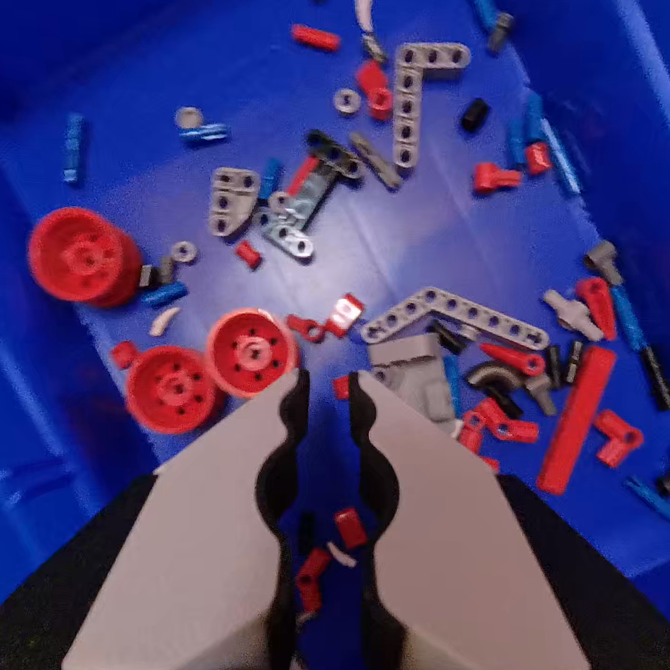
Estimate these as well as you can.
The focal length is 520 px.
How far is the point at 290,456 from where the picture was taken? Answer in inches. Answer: Approximately 3.9 in.
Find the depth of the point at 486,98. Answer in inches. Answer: 8.0 in or so.
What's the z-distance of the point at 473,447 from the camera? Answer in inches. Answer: I'd say 7.3 in.
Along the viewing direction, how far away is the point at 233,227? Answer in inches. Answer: Maybe 7.6 in.
